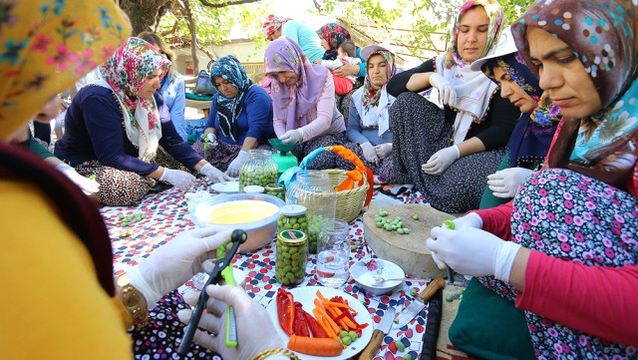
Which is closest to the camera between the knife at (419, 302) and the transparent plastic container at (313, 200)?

the knife

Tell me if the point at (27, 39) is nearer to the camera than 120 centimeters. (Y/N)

Y

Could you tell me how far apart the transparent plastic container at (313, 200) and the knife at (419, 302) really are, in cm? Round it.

About 43 centimeters apart.

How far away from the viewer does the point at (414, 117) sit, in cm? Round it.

Somewhere near 181 centimeters.

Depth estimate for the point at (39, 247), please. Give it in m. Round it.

0.46 meters, roughly.

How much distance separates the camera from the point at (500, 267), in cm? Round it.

Looks like 81 centimeters.

